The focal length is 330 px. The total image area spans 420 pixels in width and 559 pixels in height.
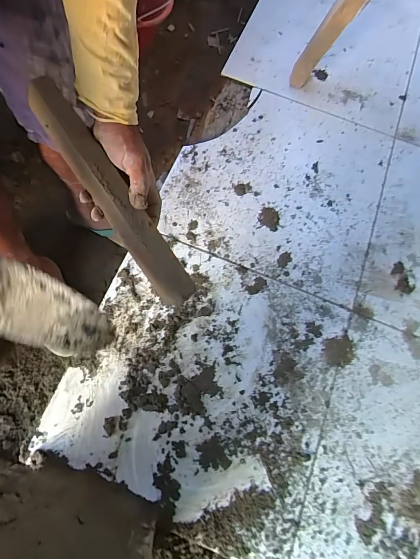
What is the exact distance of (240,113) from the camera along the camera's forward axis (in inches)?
33.91

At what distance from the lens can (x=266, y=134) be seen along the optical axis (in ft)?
2.769

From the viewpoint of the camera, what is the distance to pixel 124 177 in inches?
16.21

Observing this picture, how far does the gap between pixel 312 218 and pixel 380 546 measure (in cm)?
63.9

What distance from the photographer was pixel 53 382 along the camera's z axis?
2.572ft

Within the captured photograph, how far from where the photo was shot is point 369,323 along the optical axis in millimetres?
711

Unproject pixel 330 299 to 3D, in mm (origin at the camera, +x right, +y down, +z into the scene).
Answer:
(262, 43, 721)

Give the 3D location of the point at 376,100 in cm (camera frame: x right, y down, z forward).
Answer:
(48.4, -52.2, 93.7)

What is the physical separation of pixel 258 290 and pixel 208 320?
131 mm

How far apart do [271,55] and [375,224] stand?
0.591 m

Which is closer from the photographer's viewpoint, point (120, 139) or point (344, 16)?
point (120, 139)

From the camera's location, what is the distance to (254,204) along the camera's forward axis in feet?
2.541

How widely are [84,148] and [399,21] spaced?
1.338 meters

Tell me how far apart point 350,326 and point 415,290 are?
0.190m

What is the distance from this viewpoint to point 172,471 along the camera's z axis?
604 mm

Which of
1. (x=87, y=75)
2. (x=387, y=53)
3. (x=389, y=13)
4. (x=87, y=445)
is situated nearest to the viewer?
(x=87, y=75)

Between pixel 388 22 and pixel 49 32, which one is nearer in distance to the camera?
pixel 49 32

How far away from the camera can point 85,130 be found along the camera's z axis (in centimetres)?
40.3

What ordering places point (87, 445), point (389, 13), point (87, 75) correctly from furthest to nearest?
point (389, 13)
point (87, 445)
point (87, 75)

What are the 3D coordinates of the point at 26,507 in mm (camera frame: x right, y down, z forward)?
(-233, 288, 423)

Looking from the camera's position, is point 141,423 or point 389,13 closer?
point 141,423

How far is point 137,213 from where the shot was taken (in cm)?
41.5

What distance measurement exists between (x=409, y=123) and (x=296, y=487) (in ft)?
3.262
